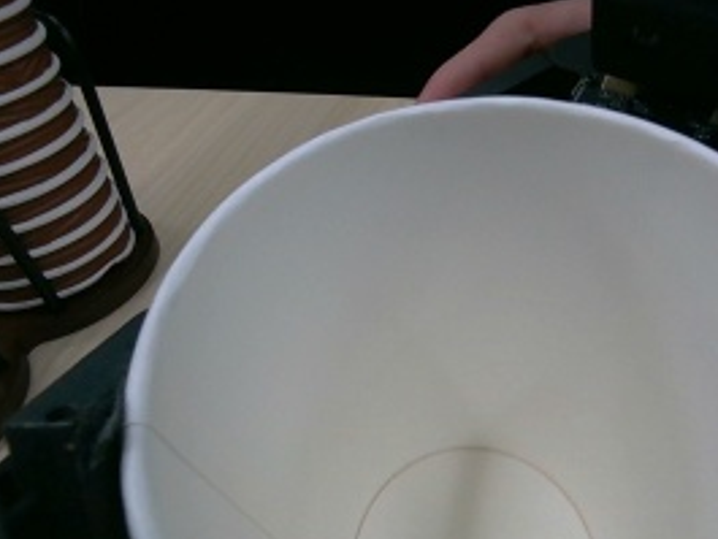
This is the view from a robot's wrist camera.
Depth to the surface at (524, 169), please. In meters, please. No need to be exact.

around 0.09 m

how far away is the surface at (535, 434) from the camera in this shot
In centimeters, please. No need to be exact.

around 12 cm

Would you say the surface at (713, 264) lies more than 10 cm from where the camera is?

no

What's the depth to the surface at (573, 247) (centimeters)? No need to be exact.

around 10 cm

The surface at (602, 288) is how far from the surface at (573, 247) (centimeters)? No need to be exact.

around 1 cm

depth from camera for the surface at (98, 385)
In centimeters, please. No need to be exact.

around 7 cm

